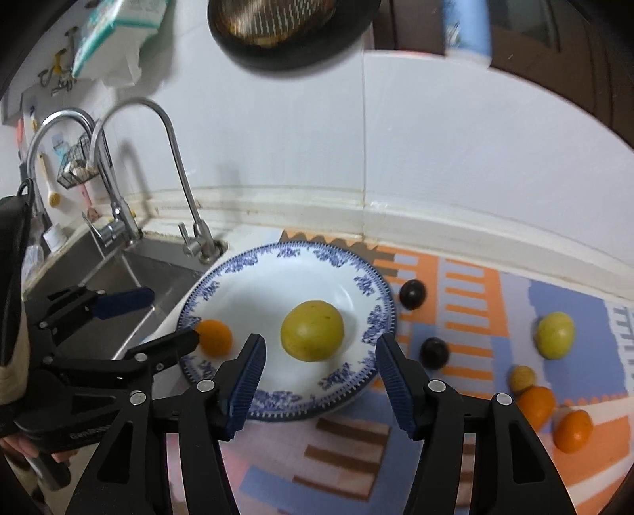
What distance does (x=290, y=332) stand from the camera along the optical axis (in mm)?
174

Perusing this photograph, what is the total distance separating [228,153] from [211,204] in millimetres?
103

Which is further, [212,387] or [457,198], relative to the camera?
[457,198]

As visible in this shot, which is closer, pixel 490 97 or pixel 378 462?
pixel 378 462

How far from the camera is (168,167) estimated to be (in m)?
0.387

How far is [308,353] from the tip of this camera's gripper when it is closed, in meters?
0.046

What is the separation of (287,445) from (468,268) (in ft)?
0.886

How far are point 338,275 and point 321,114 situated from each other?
197 millimetres

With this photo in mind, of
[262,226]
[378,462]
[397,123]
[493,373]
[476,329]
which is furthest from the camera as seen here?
[262,226]

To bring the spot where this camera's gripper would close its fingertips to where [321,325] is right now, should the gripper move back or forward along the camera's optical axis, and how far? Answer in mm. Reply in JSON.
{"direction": "forward", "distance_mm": 42}

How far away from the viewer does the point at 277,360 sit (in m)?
0.196

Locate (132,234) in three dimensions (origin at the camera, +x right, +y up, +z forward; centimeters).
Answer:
(-41.9, 8.5, 41.9)

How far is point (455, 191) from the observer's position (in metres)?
0.257

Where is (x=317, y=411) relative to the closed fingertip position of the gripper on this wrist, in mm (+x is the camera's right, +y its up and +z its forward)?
(-3, -60, 21)

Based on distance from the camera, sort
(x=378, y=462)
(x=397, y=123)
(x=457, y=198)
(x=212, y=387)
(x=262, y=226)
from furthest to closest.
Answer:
1. (x=262, y=226)
2. (x=457, y=198)
3. (x=397, y=123)
4. (x=378, y=462)
5. (x=212, y=387)

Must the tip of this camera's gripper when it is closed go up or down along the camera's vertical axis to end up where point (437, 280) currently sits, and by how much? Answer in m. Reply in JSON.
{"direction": "up", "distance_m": 0.027}

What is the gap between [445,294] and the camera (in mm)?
239

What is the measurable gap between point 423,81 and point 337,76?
9.7 cm

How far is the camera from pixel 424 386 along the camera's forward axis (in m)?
0.068

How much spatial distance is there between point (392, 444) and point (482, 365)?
0.107m

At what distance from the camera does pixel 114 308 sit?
0.131 m

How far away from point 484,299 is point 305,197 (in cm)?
26.8

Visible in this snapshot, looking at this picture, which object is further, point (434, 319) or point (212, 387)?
point (434, 319)

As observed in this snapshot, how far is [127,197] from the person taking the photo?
1.607 ft

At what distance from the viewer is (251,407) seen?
155mm

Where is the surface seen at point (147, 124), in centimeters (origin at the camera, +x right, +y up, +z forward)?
(-34.3, 29.4, 32.6)

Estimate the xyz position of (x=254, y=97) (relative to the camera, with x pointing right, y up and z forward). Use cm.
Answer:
(-8.9, 23.5, 25.7)
